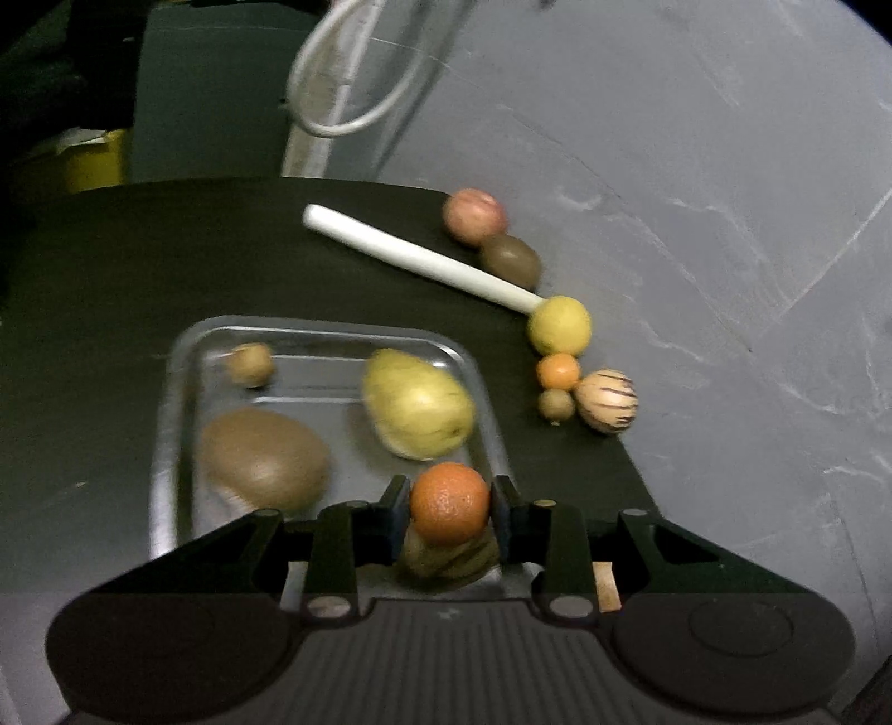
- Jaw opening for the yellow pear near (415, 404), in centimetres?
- 6.9 centimetres
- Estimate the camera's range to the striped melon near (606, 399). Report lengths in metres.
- 0.310 metres
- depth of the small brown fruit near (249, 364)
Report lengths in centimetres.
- 21.9 centimetres
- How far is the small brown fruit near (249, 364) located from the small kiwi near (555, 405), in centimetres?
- 21.5 centimetres
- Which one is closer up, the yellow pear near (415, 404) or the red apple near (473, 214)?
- the yellow pear
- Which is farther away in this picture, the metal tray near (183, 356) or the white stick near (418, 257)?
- the white stick
